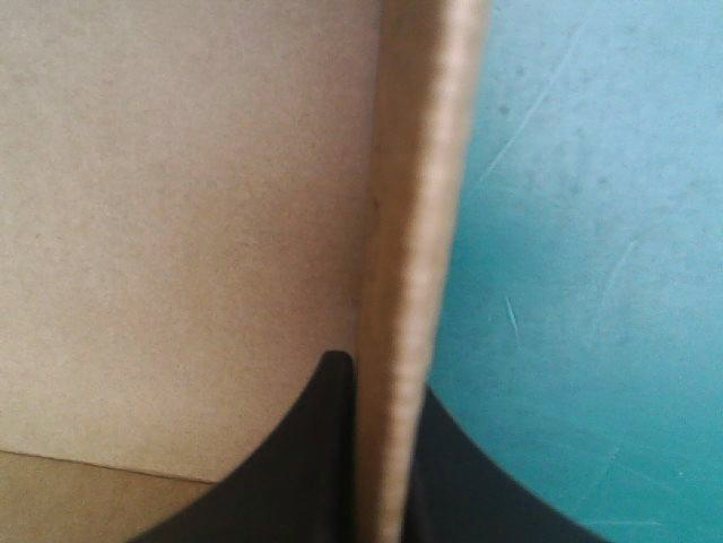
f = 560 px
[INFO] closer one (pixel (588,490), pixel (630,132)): Pixel (630,132)
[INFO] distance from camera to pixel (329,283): 0.15 m
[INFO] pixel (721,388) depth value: 0.15 m
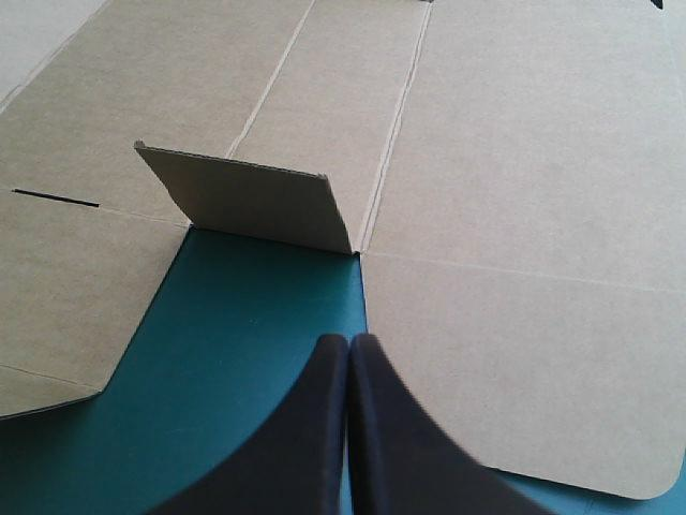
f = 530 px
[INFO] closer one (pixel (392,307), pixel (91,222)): Pixel (392,307)
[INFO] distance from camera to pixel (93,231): 0.33 m
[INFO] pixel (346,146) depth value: 0.36 m
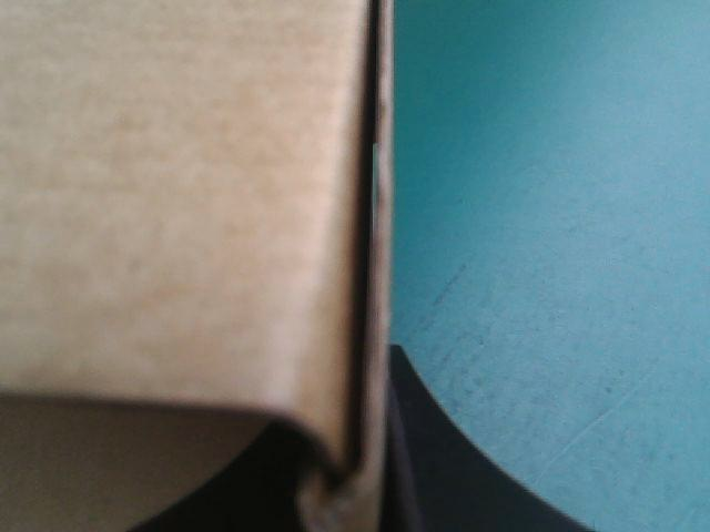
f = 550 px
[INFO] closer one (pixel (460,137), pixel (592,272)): Pixel (592,272)
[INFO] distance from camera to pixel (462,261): 0.27 m
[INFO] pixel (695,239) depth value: 0.26 m
